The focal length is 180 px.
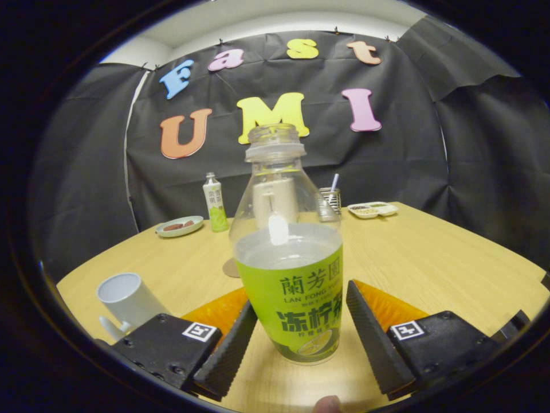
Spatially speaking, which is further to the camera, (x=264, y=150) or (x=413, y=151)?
(x=413, y=151)

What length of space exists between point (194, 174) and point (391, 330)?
0.95 m

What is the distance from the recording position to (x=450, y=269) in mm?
172

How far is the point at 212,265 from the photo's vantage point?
0.36 metres

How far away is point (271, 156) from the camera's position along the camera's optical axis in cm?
10.0

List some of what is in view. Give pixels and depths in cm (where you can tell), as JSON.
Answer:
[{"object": "mesh holder", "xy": [330, 201]}, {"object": "small plate", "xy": [179, 226]}, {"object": "wooden bench", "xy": [438, 258], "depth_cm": 21.5}, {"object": "divided tray", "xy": [372, 209], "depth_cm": 55.1}]

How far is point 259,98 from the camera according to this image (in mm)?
756

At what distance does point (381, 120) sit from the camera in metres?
0.67

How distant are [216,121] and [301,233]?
0.92 m

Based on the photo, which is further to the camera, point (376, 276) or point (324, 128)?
point (324, 128)

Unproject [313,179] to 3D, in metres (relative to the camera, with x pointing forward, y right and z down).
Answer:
(0.802, 0.167, -0.137)

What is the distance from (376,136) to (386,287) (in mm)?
775

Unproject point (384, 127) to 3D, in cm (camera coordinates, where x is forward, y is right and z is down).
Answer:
(67.3, 49.2, -43.7)

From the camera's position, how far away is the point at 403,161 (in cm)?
68.0

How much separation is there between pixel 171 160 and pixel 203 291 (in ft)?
2.78

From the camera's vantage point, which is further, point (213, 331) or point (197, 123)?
point (197, 123)

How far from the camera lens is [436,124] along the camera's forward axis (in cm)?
55.3

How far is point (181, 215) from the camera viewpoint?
2.910 feet
